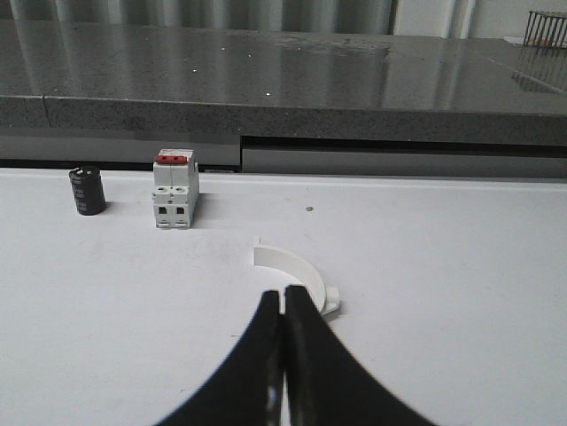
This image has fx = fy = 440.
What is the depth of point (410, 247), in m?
0.450
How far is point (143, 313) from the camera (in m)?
0.354
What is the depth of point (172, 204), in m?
0.445
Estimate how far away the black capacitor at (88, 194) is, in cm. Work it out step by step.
Actual size ≈ 5.2 cm
Edge pixels: (83, 167), (92, 215)
Apparent size = √((92 - 83)² + (215 - 167)²) = 49 px
Distance from the camera = focal length × actual size / apparent size = 440 × 5.2 / 49 = 46.7 cm
